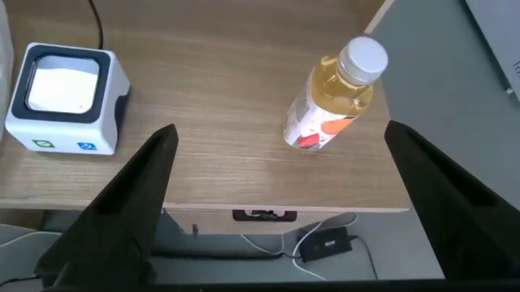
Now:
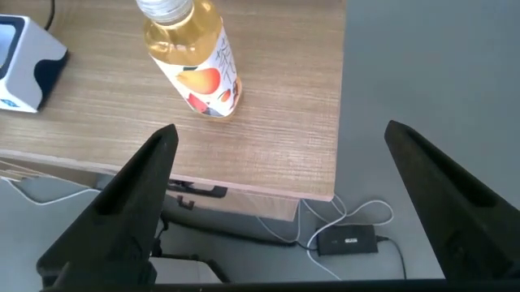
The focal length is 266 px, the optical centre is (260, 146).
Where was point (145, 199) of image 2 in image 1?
on the gripper
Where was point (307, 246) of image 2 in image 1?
[293, 255]
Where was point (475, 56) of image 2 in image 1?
[395, 81]
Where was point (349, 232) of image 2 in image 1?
[327, 236]
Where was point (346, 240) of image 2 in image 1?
[326, 243]
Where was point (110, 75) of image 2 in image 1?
[186, 110]
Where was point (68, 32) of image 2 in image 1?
[120, 63]
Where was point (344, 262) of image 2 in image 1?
[325, 263]
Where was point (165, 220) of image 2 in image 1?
hidden
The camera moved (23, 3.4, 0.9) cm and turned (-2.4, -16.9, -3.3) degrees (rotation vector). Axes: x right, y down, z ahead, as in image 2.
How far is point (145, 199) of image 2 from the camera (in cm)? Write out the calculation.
Match in image 1: it moves with the camera, so can't triangulate
Estimated depth ≈ 8.7 cm
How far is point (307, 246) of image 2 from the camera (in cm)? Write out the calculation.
Match in image 1: (293, 255)
Lens distortion: small
Without the rotation = (293, 255) rotated by (2.4, 16.9, 3.3) degrees = (370, 255)
Shift in x = 370 - 307 = 63 px
Pixels from centre = 370 - 260 = 110 px
Depth = (focal length * move right - pixels from centre * move ahead) / shift = (266 * 23 - 110 * 0.9) / 63 = (6118 - 99) / 63 = 6019 / 63 = 95.5 cm
